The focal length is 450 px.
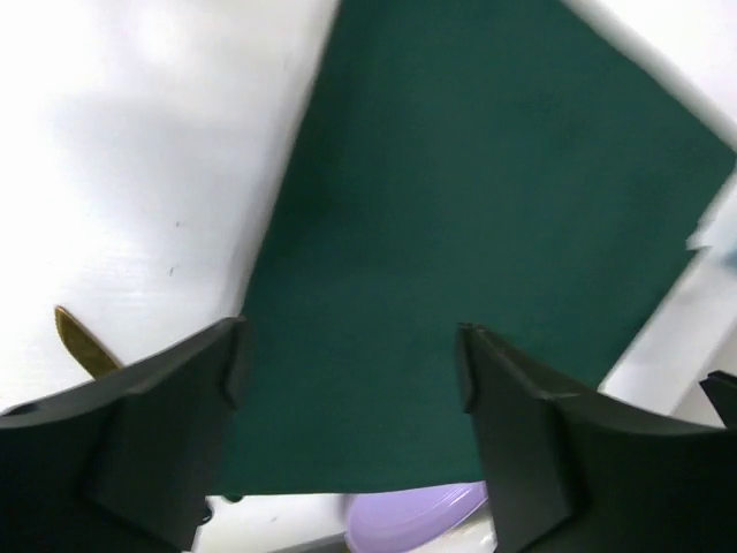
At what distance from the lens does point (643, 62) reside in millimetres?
315

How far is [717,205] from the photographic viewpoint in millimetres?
470

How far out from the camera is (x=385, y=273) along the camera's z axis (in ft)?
0.959

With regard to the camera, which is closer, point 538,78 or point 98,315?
point 98,315

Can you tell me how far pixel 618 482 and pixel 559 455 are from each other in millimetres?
18

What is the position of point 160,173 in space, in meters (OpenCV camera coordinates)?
(-0.097, -0.050, 0.209)

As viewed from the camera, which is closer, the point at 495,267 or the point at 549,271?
the point at 495,267

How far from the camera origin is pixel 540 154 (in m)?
0.307

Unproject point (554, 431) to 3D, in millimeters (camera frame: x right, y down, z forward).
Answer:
(32, 26, 77)

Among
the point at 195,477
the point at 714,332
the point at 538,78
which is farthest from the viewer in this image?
the point at 714,332

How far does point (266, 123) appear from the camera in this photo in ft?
0.725

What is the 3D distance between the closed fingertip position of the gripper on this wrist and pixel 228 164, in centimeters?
12.1

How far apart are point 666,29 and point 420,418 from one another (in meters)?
0.342

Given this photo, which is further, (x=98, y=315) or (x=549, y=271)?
(x=549, y=271)

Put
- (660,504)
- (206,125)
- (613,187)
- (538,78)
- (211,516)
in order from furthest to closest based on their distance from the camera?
(613,187)
(211,516)
(538,78)
(206,125)
(660,504)

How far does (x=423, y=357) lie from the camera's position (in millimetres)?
350

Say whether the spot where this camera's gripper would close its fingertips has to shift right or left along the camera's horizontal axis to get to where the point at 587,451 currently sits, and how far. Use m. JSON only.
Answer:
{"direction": "right", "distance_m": 0.038}

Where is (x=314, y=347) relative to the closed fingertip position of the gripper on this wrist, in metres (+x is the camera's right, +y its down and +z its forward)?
(-0.029, 0.026, 0.144)

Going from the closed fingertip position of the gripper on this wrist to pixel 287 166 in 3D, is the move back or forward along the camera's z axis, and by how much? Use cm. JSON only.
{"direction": "forward", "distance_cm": 8.6}

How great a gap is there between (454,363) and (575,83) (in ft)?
0.727

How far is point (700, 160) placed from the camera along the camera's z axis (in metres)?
0.409

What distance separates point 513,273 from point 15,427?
0.336 meters

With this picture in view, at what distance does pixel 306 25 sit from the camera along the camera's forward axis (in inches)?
8.19

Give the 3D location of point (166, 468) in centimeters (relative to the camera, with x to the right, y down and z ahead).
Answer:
(-4.4, 4.1, 9.8)

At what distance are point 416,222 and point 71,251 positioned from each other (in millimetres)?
186

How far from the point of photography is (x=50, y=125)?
18.1cm

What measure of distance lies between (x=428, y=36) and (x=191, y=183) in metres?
0.142
